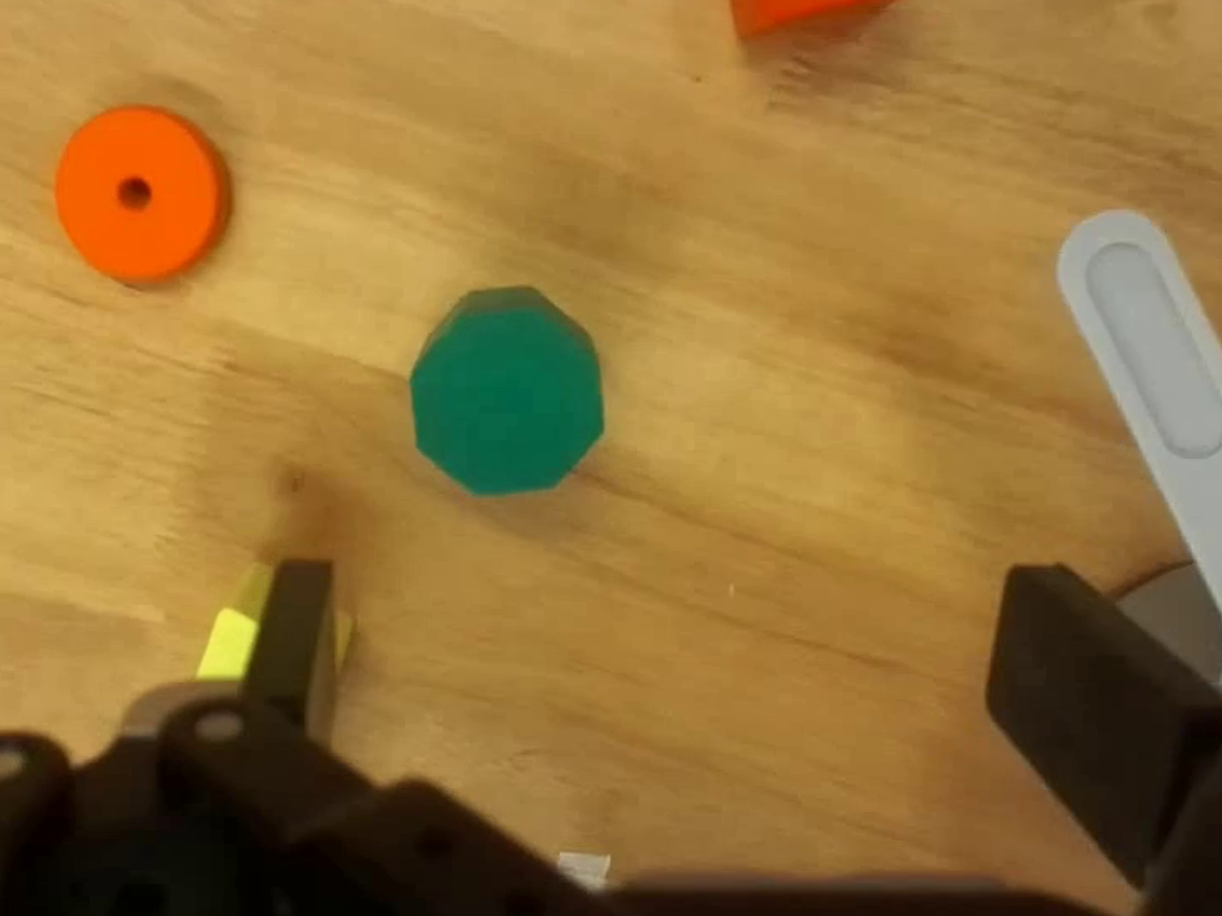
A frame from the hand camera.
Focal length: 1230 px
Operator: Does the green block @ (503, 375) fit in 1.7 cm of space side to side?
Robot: No.
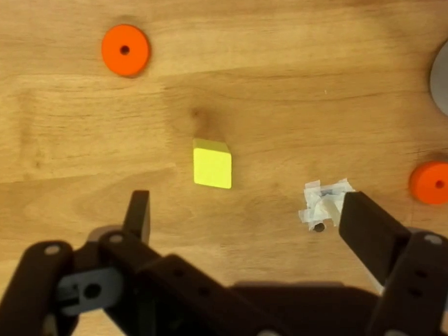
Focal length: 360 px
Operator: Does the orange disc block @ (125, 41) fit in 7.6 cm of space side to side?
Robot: Yes.
